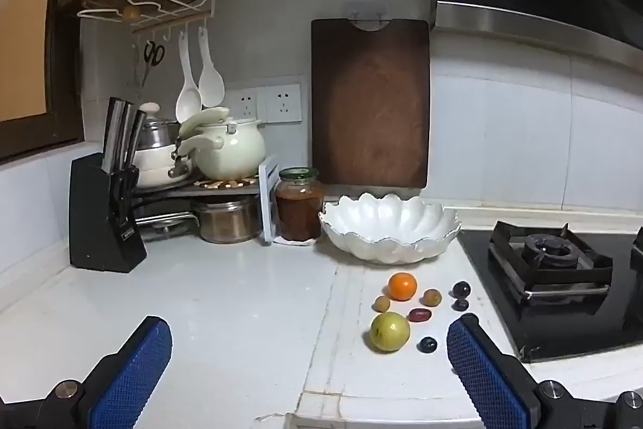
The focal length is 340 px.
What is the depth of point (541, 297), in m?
0.439
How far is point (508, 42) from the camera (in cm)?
60.8
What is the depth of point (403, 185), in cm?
75.1
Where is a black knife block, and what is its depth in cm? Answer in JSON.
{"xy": [105, 239], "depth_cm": 55.9}
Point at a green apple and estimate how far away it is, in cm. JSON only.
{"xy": [389, 328], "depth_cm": 37.2}
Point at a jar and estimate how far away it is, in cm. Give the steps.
Position in the image: (299, 190)
Endpoints: (300, 167), (300, 241)
Size in the image = 241 - 167 = 74 px
Actual size ≈ 15.3 cm
Distance from the camera = focal length * actual size / size in the image = 340 * 15.3 / 74 = 70.3 cm
